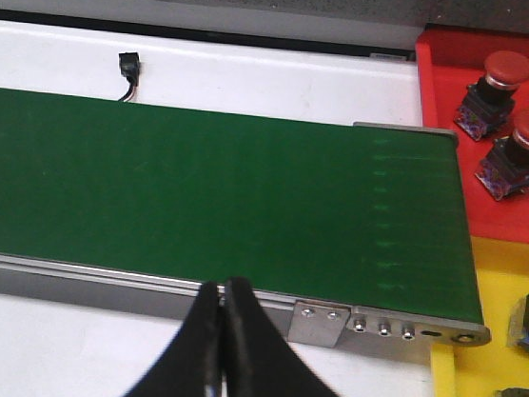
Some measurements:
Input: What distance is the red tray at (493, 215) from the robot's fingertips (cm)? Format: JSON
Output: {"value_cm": 35.8}
